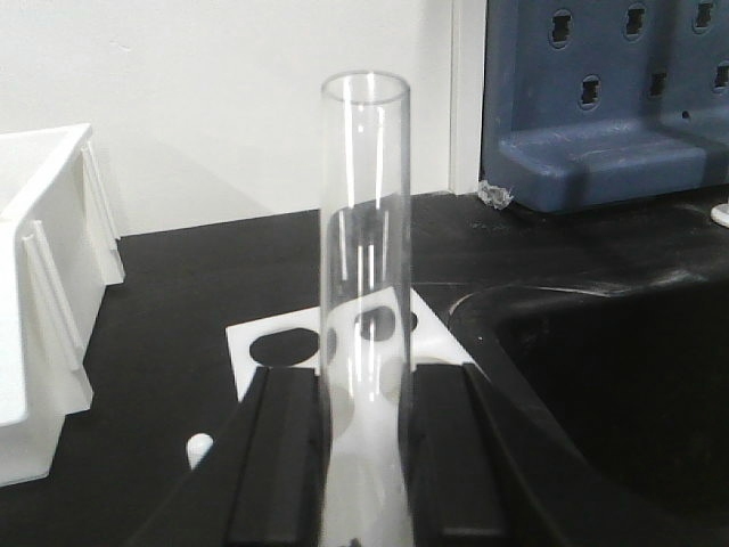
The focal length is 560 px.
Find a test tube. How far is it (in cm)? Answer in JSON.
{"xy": [366, 196], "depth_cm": 10.5}
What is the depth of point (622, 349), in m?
0.39
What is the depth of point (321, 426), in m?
0.10
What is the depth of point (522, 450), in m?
0.08
